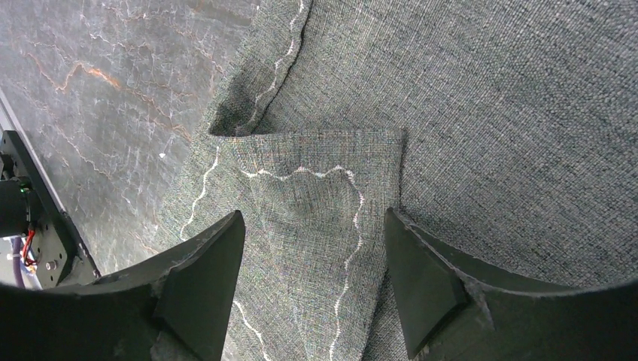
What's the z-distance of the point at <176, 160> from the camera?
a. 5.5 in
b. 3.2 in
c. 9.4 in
c.
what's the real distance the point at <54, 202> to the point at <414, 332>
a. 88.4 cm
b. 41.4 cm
b.
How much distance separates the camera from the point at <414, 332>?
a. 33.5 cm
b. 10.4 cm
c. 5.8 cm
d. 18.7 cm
b.
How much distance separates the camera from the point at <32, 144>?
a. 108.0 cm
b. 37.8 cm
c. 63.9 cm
b.
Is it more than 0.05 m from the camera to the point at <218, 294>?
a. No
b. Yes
b.
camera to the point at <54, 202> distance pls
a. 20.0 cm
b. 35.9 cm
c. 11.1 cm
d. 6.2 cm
b.
